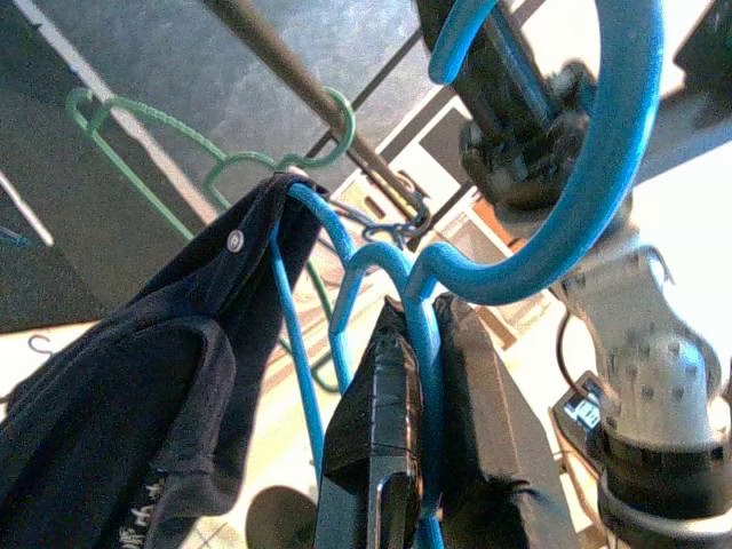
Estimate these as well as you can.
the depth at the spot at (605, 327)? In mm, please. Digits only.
229
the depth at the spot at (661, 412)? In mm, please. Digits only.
226
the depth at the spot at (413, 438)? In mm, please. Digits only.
66
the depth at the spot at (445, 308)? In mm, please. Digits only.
87
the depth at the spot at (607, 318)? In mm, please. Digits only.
227
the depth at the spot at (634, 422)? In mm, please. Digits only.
237
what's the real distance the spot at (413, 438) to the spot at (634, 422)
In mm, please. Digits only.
220
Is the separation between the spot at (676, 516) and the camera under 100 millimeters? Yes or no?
No.
